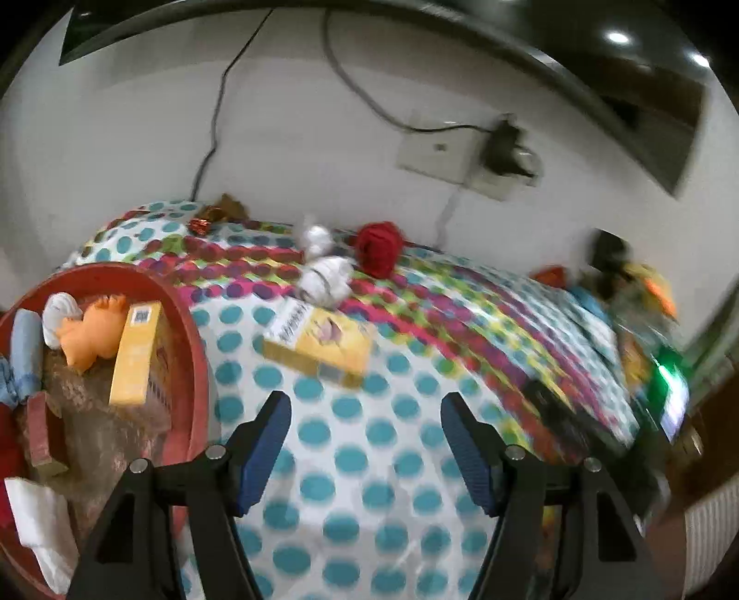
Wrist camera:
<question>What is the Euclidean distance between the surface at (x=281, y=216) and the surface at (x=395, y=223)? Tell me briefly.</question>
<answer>Looks like 0.171 meters.</answer>
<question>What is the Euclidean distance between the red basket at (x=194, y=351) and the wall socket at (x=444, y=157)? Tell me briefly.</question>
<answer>Looks like 0.359 meters.</answer>
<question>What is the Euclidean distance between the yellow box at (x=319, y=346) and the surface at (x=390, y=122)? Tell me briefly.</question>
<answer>Looks like 0.286 meters.</answer>
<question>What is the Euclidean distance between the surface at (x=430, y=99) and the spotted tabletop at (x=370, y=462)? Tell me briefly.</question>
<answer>Looks like 0.394 meters.</answer>
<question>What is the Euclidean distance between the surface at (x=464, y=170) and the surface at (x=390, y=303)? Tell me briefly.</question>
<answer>Looks like 0.215 meters.</answer>
